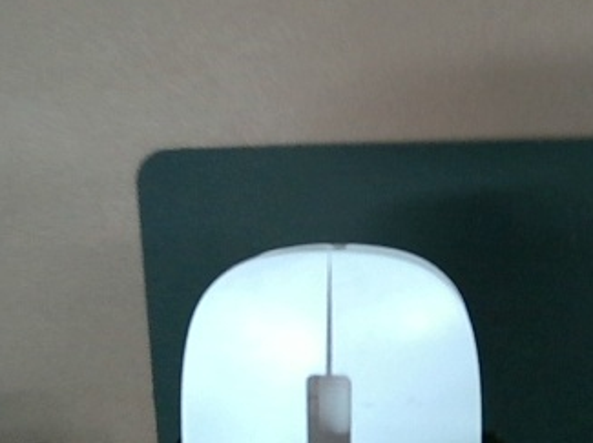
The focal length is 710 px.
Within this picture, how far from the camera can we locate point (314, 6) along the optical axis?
0.231 metres

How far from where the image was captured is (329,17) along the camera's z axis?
231 mm

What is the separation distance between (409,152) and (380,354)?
0.375 ft

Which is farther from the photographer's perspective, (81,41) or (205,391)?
(81,41)

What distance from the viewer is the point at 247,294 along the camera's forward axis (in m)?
0.132

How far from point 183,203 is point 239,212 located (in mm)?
20

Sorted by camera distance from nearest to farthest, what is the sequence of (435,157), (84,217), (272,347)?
(272,347) → (435,157) → (84,217)

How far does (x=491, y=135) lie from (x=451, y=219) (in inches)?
1.21

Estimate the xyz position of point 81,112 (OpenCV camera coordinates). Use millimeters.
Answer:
(-72, -37, 248)

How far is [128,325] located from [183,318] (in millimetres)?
20

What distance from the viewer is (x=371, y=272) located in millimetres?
132

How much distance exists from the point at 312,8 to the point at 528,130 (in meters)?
0.081

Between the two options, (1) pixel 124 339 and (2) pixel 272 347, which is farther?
(1) pixel 124 339

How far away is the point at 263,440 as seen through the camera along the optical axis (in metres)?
0.132

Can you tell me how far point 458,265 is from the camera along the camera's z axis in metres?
0.234

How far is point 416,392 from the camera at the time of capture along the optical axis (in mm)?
131

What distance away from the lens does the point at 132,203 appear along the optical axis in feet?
0.821

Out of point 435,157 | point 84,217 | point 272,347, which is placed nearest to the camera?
point 272,347

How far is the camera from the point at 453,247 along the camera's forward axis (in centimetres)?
23.4

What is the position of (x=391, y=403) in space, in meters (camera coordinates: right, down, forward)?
(0.018, 0.034, 0.131)

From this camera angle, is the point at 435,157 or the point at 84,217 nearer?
the point at 435,157

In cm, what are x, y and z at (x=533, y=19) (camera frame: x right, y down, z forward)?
(7.7, -6.6, 22.1)
